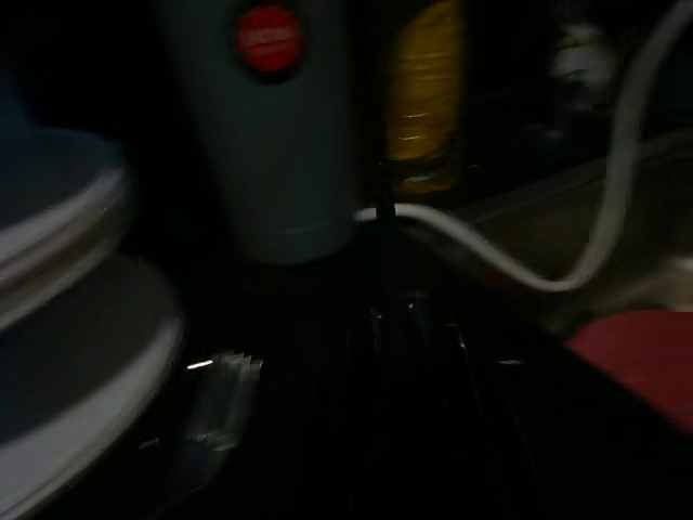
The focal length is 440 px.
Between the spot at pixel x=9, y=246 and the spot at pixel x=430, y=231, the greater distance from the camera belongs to the spot at pixel x=430, y=231.
